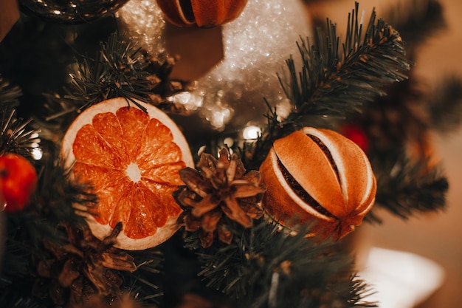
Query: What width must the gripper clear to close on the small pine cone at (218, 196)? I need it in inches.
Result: 1.6 in
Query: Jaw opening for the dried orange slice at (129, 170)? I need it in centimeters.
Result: 7.5 cm
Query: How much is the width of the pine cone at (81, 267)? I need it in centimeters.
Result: 4.4 cm
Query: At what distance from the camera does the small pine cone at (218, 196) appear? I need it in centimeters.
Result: 29.1 cm
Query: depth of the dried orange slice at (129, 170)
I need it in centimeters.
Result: 31.2 cm
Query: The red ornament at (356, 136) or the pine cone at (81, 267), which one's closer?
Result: the pine cone
